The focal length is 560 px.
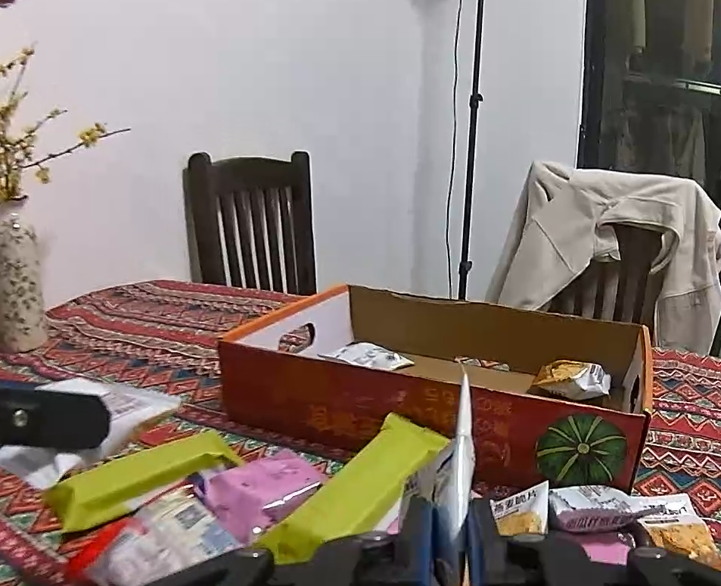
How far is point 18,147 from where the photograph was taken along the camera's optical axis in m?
0.60

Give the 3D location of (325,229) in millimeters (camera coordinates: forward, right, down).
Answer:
(1528, -96, -174)

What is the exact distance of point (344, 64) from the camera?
1.48 m

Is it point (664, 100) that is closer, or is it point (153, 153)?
point (153, 153)

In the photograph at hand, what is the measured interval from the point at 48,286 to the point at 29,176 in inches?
6.73

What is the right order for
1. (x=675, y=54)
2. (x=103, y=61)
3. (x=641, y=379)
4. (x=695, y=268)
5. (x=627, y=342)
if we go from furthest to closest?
(x=675, y=54) → (x=695, y=268) → (x=103, y=61) → (x=627, y=342) → (x=641, y=379)

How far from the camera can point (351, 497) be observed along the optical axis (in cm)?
27.6

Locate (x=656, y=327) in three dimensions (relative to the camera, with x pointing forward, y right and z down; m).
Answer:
(1.158, 0.671, 0.064)

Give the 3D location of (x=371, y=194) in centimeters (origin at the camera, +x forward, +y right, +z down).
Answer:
(173.3, 2.8, -30.4)

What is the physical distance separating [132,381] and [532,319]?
399 millimetres

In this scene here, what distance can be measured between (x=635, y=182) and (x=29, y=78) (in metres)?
1.21

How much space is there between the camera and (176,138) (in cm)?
98.9

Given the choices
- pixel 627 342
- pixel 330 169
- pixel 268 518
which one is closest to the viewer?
pixel 268 518

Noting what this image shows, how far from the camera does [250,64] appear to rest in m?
1.14

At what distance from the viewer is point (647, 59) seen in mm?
1742

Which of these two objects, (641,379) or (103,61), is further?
(103,61)

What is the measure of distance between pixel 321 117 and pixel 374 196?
400mm

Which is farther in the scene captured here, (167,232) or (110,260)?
(167,232)

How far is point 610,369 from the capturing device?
1.639ft

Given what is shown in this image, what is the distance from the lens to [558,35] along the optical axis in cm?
172.1

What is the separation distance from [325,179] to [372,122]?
315 mm

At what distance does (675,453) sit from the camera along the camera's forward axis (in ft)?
1.22

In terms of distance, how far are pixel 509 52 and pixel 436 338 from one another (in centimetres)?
154.4
